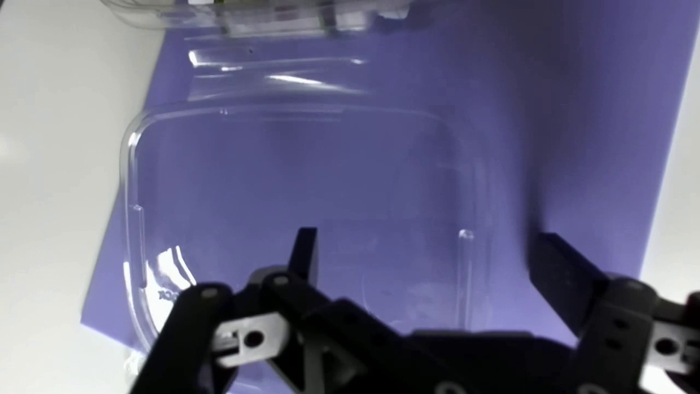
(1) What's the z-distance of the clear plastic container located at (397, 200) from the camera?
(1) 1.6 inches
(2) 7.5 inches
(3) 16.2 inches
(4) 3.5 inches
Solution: (2)
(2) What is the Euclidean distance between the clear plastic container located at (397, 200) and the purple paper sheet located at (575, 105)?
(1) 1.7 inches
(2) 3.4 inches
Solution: (2)
